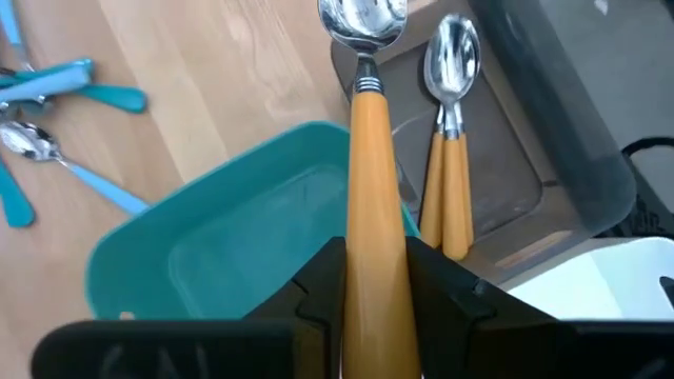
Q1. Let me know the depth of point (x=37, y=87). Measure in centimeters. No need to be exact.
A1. Close to 29 cm.

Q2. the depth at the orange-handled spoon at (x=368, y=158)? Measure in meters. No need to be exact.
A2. Somewhere near 0.11 m.

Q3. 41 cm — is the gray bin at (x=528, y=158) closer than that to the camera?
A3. Yes.

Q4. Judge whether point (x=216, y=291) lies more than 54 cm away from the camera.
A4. No.

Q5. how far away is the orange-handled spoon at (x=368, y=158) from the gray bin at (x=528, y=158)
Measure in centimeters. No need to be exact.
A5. That's roughly 25 cm.

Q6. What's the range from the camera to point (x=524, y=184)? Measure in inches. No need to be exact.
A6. I'd estimate 12 in.

